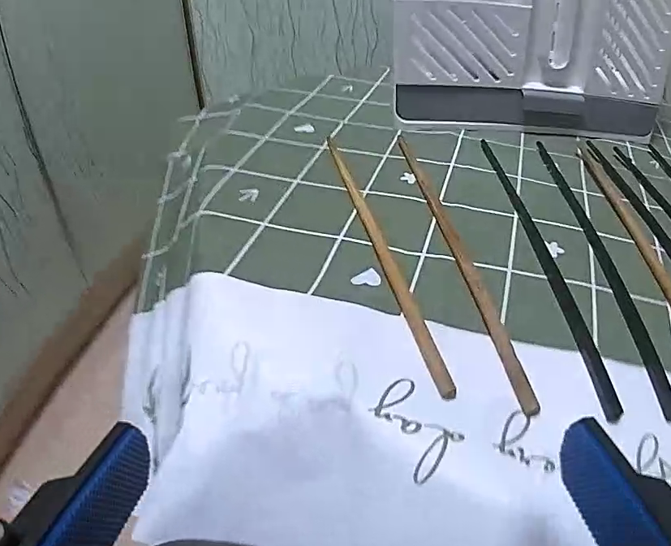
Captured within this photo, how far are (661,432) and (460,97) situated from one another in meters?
0.28

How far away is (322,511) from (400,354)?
76 mm

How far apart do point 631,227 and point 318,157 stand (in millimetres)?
221

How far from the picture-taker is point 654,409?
0.18 metres

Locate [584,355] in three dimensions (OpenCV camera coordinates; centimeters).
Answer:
(11.6, 3.8, 21.0)

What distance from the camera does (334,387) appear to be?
20.1 cm

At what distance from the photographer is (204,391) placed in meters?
0.22

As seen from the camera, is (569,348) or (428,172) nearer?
(569,348)

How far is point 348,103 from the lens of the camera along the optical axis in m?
0.43

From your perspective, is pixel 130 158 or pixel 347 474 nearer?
pixel 347 474

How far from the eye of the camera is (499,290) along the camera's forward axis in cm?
24.6

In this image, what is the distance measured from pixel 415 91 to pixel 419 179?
89 millimetres

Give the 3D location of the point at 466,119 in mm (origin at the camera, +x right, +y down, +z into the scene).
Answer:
(104, -123, 377)

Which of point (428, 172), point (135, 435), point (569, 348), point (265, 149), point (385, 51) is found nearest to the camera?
point (135, 435)

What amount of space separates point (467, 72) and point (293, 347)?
0.839 ft

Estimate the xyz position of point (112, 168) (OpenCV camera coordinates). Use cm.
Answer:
(-39.2, -18.5, 80.2)

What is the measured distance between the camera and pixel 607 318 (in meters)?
0.23

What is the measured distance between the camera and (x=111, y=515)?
3.40 inches

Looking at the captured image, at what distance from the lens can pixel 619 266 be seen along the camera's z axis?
0.835 feet

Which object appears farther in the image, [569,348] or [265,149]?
[265,149]

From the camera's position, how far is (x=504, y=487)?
16.6 cm

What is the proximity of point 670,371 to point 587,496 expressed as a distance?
0.507 feet

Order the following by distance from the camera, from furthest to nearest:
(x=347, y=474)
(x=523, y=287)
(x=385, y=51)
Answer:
(x=385, y=51)
(x=523, y=287)
(x=347, y=474)
